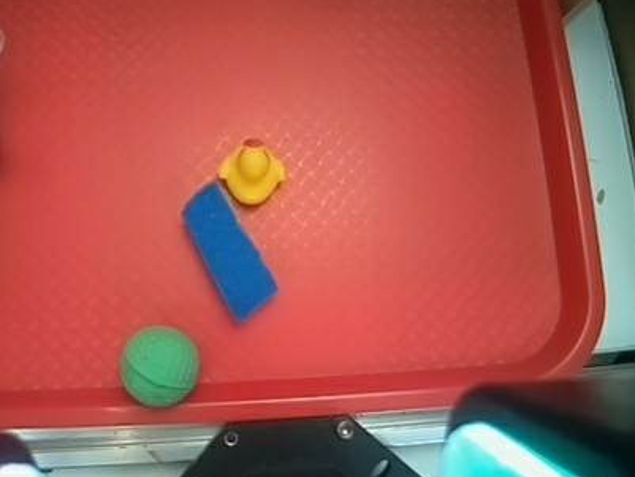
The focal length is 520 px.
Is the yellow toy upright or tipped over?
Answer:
Upright
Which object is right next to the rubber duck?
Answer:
The blue sponge-like block
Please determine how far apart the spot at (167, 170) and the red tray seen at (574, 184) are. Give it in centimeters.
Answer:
approximately 23.6 cm
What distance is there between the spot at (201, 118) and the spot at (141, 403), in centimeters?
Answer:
approximately 16.4 cm
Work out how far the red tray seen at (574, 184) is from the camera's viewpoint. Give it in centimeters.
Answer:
approximately 31.6 cm
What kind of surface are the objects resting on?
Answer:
They are resting on a red tray with a textured surface and a raised rim.
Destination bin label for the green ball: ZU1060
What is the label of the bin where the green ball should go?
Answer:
The green ball should go in the bin labelled ZU1060.
